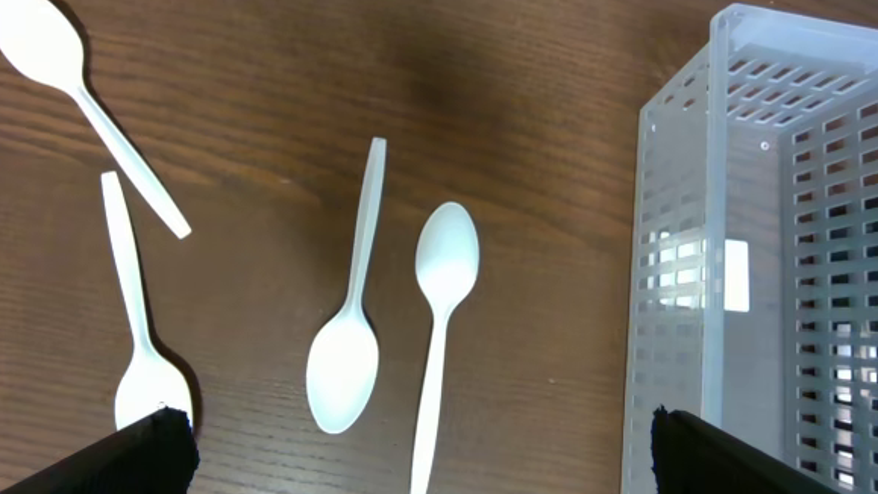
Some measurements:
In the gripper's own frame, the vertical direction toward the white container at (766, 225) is down.
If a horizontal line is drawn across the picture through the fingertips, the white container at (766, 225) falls above it.
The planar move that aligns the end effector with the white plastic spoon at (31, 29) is 21.8 centimeters left and 7.0 centimeters up.
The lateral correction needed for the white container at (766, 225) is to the right.
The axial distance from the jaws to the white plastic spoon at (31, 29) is 23.3 centimeters.
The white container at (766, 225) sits 31.9 centimeters from the camera.
